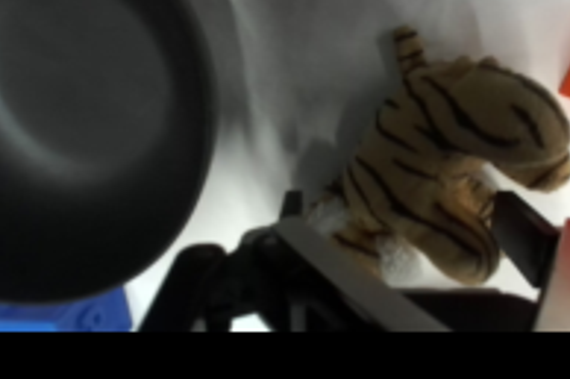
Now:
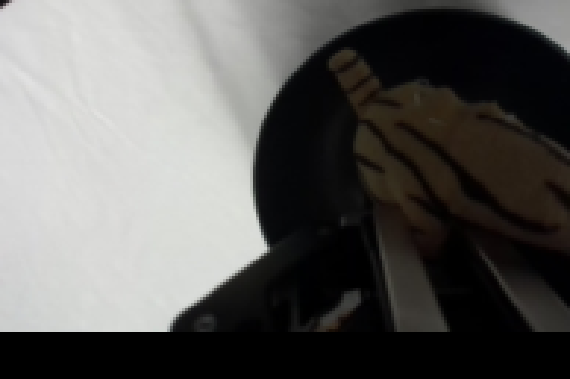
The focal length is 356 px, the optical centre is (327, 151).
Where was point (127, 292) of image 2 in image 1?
out of view
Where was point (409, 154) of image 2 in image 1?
on the gripper
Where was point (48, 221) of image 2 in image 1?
out of view
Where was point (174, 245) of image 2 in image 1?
out of view
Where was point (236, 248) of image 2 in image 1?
out of view
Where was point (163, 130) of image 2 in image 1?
out of view
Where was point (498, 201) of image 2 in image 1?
on the gripper
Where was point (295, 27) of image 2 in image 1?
out of view
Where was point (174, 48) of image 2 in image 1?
out of view
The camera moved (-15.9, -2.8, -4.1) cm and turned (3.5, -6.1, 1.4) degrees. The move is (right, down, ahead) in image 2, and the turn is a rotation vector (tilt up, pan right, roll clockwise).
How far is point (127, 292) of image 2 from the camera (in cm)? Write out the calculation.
In image 1: out of view, so can't triangulate
Depth by eye ≈ 28.9 cm
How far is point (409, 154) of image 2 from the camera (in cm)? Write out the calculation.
In image 1: it moves with the camera, so can't triangulate
Depth by eye ≈ 10.7 cm
